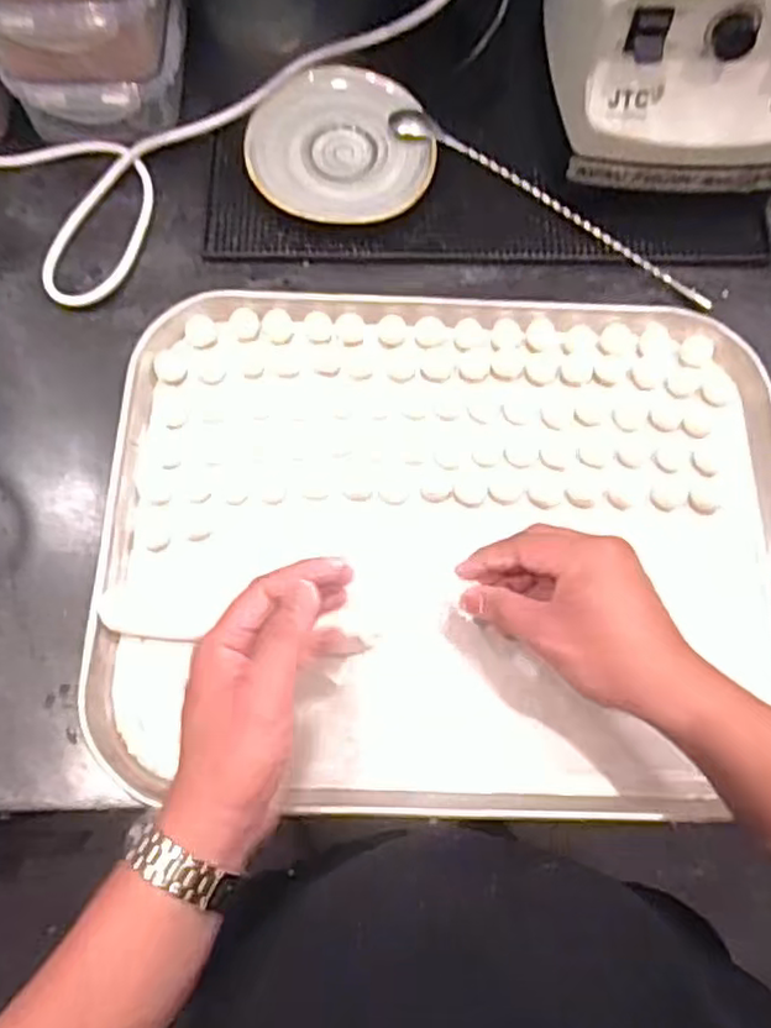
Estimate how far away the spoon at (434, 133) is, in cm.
60.4
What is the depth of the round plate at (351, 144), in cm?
60.7
